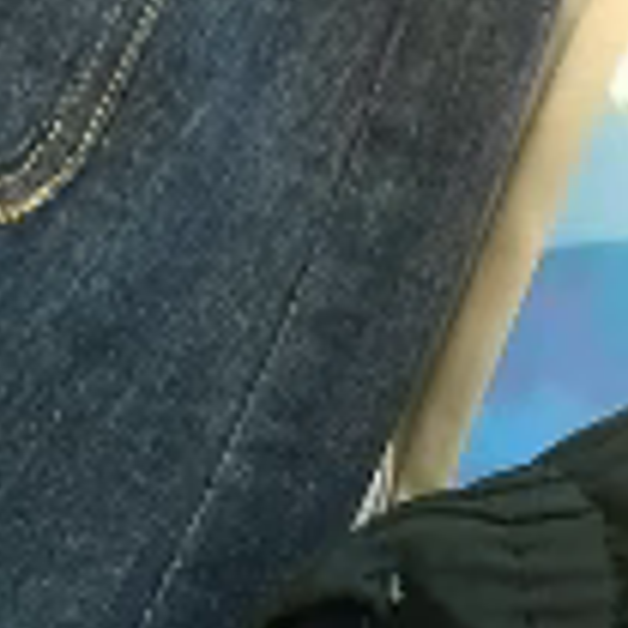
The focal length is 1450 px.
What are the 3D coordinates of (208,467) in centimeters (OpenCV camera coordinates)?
(-2.1, 3.0, 28.5)

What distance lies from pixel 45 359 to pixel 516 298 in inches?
3.98

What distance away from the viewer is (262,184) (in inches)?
11.26

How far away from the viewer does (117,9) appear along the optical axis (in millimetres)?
272

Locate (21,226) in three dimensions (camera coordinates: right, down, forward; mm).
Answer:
(-54, -16, 271)

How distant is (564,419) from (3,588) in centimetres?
12.8

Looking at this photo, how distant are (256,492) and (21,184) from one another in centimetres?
7.5

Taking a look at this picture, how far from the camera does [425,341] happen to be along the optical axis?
0.30m

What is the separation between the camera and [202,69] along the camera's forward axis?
27.9 cm

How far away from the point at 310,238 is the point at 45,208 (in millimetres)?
53

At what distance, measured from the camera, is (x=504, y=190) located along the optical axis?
1.010 ft

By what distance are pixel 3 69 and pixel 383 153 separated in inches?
3.00

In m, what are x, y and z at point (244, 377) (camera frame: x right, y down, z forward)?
(-0.014, 0.013, 0.288)

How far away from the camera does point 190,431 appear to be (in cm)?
28.4

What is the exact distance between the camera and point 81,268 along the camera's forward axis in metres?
0.28

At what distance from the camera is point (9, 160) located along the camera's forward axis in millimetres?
269

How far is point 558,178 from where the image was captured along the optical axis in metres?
0.31

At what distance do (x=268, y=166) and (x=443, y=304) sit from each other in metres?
0.05
